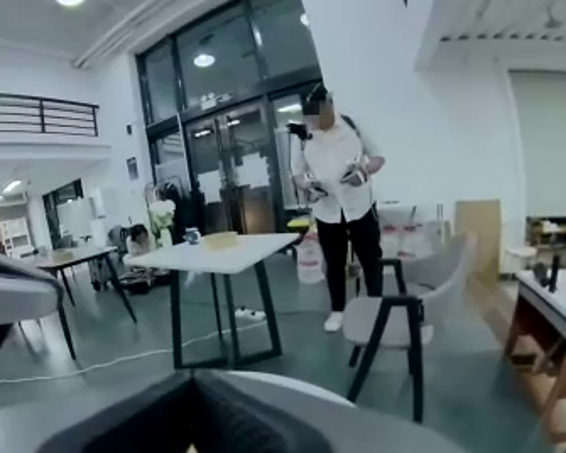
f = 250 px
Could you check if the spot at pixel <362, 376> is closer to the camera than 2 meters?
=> yes
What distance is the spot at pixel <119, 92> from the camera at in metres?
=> 4.13 meters
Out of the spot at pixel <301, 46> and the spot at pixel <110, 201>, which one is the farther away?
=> the spot at pixel <110, 201>
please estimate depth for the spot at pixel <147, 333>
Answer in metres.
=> 1.77 meters
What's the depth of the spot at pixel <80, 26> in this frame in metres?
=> 3.36 meters
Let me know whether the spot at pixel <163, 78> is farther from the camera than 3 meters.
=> yes
